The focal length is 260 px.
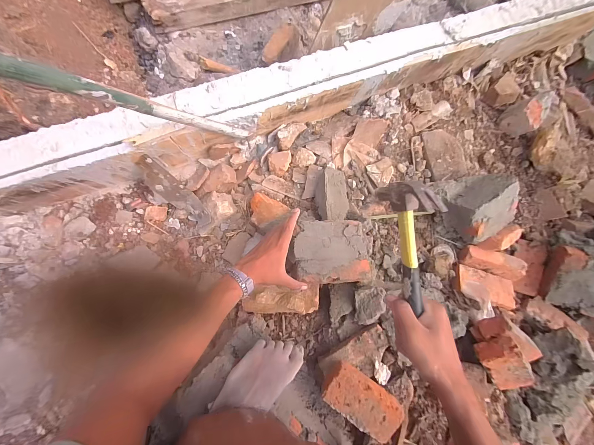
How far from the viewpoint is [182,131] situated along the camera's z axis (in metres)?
0.574

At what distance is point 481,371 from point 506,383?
0.308ft

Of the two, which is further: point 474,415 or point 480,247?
point 480,247

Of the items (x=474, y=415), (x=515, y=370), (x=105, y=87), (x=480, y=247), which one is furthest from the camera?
(x=480, y=247)

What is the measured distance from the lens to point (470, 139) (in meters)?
0.789

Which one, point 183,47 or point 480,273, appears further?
point 183,47

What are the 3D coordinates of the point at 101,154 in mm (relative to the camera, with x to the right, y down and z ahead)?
(-422, -147, 551)

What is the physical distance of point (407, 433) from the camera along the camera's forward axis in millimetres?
553

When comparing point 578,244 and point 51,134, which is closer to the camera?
point 51,134

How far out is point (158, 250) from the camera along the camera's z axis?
0.700 meters

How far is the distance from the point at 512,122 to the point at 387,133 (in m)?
0.379

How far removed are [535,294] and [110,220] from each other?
121.3 centimetres

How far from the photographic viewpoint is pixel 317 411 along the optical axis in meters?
0.574

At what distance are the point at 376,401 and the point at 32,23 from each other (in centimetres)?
152.3

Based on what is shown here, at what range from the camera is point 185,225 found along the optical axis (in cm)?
71.5

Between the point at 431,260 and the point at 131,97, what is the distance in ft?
2.436

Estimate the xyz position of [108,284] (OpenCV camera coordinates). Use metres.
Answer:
(-0.513, 0.167, 0.694)

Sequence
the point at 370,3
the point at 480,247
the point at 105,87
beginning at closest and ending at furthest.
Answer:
the point at 105,87 → the point at 370,3 → the point at 480,247

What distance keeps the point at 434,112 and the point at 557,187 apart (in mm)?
402

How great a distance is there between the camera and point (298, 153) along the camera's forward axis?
73.8cm

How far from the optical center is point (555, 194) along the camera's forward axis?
72.6 cm

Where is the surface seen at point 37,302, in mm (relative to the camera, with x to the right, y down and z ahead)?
(-665, 206, 655)

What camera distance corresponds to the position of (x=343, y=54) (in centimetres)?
63.2
